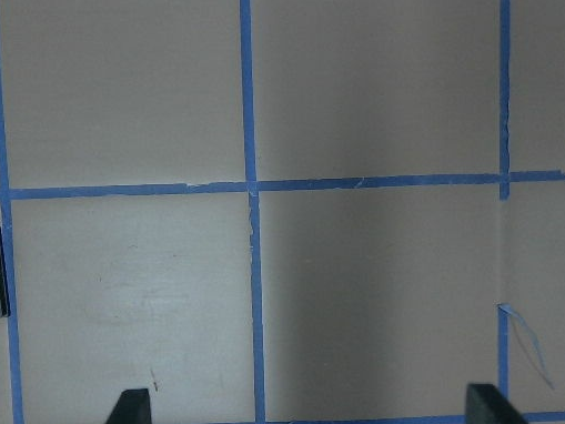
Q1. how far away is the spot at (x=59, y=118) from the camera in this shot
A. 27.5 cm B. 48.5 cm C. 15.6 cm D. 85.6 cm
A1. B. 48.5 cm

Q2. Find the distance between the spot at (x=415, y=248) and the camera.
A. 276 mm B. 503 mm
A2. B. 503 mm

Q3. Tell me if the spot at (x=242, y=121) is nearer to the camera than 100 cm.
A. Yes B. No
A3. A. Yes

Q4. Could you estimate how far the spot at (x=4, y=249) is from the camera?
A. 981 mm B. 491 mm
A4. B. 491 mm

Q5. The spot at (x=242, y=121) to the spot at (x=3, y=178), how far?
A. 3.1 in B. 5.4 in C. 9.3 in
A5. C. 9.3 in

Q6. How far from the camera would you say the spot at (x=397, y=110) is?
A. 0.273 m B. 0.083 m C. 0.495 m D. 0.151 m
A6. C. 0.495 m

